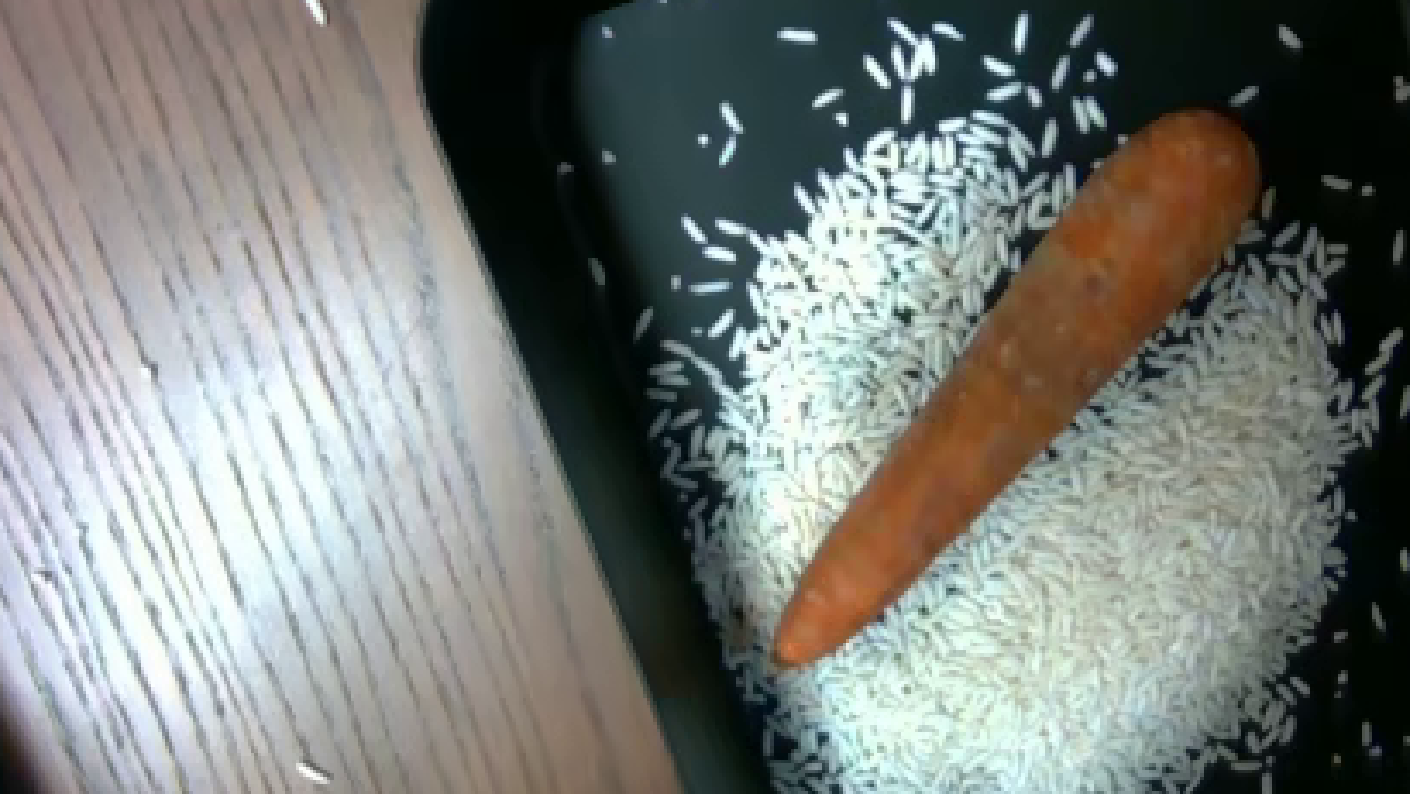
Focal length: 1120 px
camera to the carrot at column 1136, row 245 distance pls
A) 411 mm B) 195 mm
B

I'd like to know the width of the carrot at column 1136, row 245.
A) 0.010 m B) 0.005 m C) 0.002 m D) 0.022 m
D

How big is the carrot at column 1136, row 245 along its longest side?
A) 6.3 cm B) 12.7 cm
B

